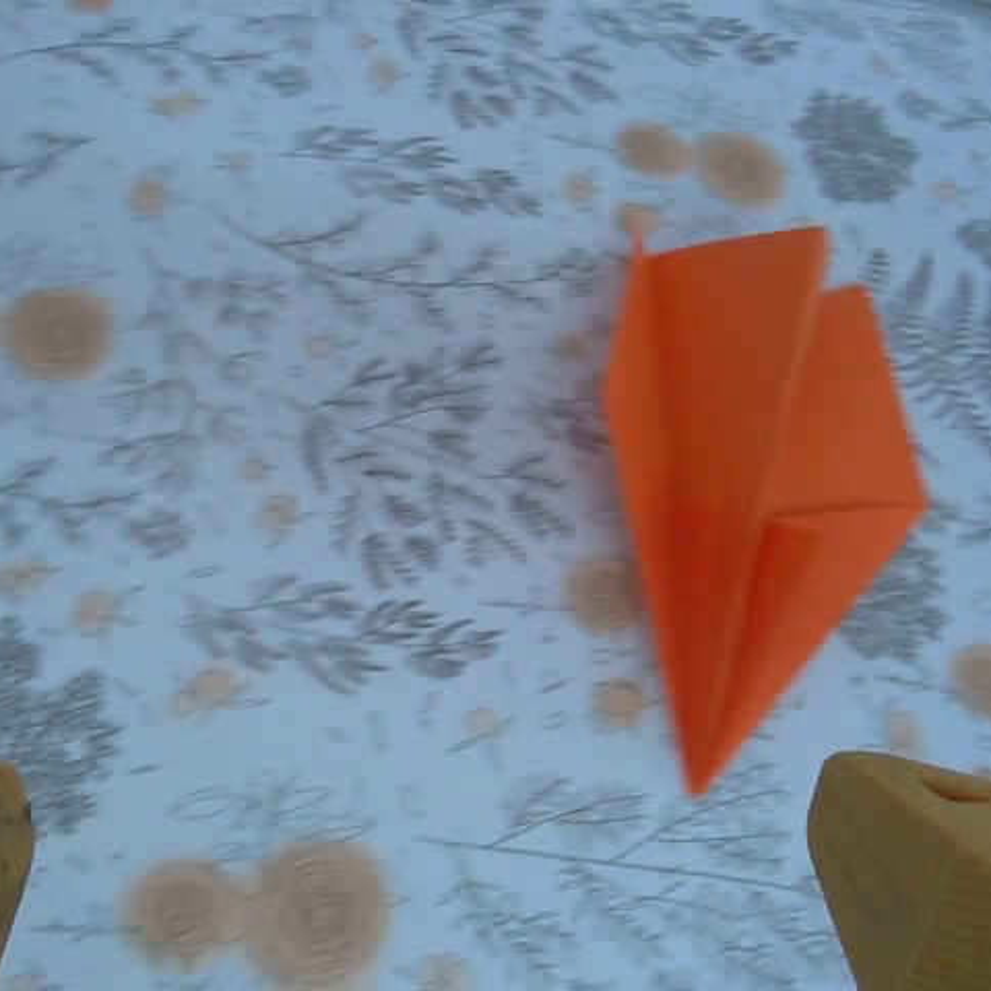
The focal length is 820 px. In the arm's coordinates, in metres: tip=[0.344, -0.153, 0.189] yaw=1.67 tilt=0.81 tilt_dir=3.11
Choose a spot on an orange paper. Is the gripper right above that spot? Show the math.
Orange paper: at (756, 422)
Going straight down, the gripper lands at: (352, 799)
Gap right in the image ≈ 0.136 m
Gap up in the image ≈ 0.119 m
Image right, in the arm's axes = (cos(yaw), sin(yaw)) = (cos(1.67), sin(1.67)) = (-0.099, 0.995)
Image up, in the arm's axes = (-sin(yaw), cos(yaw)) = (-0.995, -0.099)
Move = gap right * image right + gap up * image up = 0.136 * (-0.099, 0.995) + 0.119 * (-0.995, -0.099) = (-0.132, 0.124) m
Target = tip + move = (0.344, -0.153) + (-0.132, 0.124) = (0.212, -0.029) m
Distance to move = sqrt((-0.132)^2 + 0.124^2) = 0.181 m
Lined up (within 0.02 m)? 0.181 >= 0.02, so no
